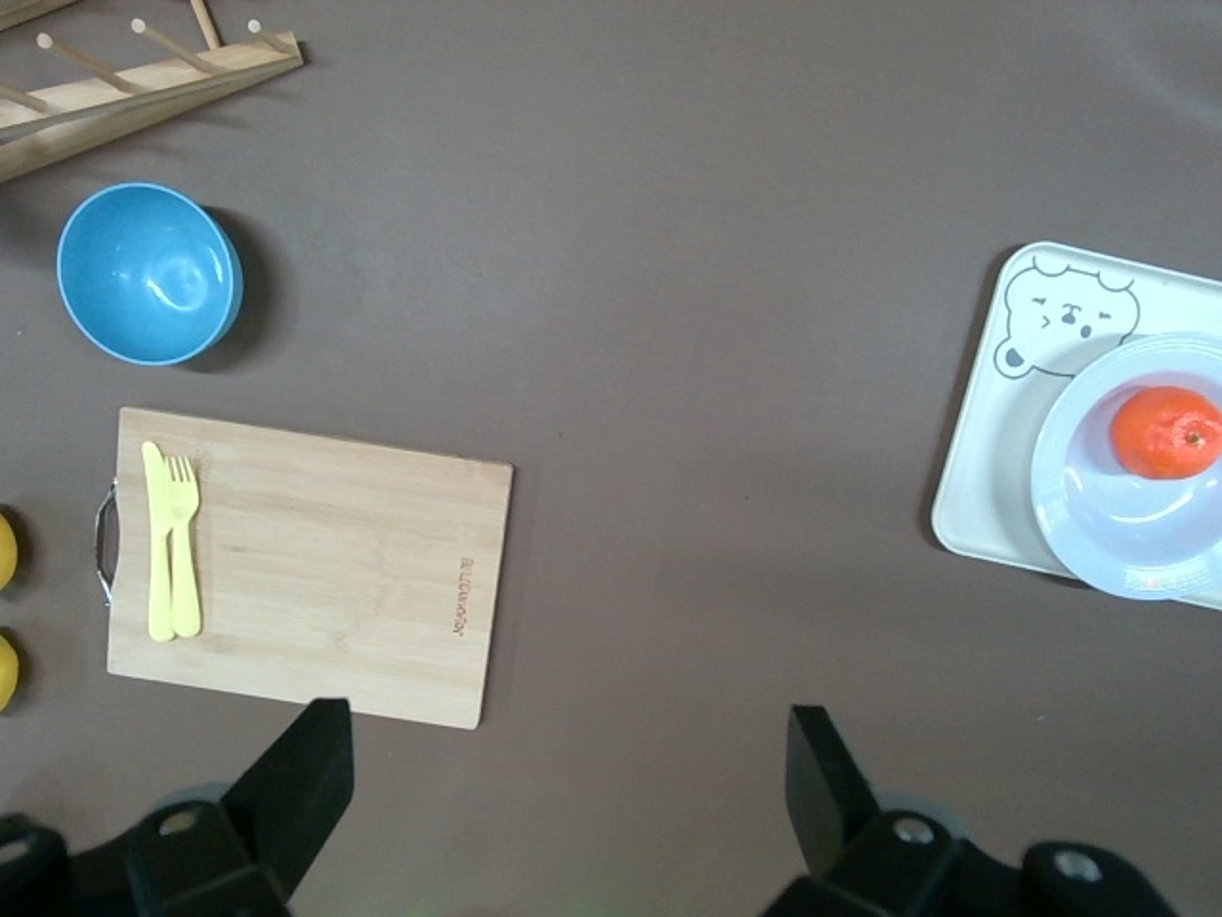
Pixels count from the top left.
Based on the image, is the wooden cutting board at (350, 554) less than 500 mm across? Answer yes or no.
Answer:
Yes.
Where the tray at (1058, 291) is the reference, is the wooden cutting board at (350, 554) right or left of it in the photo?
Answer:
Left.
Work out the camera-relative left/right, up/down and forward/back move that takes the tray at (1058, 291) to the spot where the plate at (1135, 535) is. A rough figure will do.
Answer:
Right: 85 mm, down: 205 mm, forward: 31 mm.
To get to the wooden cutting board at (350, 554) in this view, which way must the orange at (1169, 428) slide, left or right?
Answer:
Left.
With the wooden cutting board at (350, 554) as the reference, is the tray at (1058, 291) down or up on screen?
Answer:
Up.
